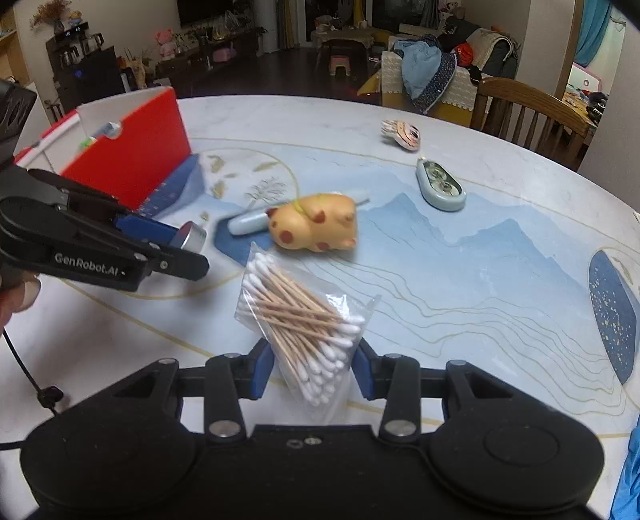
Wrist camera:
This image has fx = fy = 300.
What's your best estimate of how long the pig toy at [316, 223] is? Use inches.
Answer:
It's about 2.8 inches long.
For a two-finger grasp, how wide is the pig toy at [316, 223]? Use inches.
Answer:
About 1.8 inches across.
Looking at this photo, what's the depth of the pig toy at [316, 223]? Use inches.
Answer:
I'd estimate 9.1 inches.
